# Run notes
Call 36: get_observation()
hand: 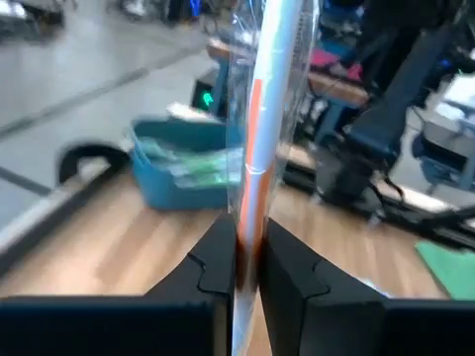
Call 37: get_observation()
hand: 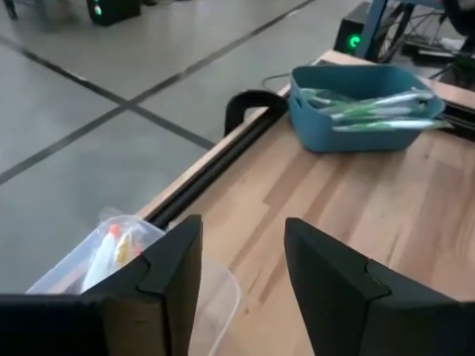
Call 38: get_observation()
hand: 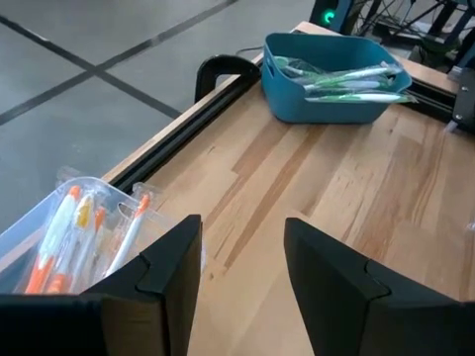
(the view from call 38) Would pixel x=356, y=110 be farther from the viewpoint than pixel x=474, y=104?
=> no
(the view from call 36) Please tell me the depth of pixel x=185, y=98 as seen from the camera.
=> approx. 10.6 feet
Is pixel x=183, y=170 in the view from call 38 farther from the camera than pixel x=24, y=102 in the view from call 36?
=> no
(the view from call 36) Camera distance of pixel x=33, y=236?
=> approx. 1.1 feet
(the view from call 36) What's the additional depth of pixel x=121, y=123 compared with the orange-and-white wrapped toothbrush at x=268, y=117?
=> approx. 7.7 feet
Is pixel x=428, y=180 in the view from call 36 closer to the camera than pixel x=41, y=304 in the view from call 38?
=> no
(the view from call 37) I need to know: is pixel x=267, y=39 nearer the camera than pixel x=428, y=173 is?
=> no
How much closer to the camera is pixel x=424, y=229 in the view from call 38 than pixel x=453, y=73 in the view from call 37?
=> 5.8 feet
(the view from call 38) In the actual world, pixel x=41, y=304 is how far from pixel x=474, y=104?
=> approx. 2.3 feet
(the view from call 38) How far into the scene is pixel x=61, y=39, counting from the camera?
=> approx. 7.1 feet
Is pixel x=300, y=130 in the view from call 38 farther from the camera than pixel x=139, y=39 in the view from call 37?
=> no
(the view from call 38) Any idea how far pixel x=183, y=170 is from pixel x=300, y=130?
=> approx. 0.6 feet
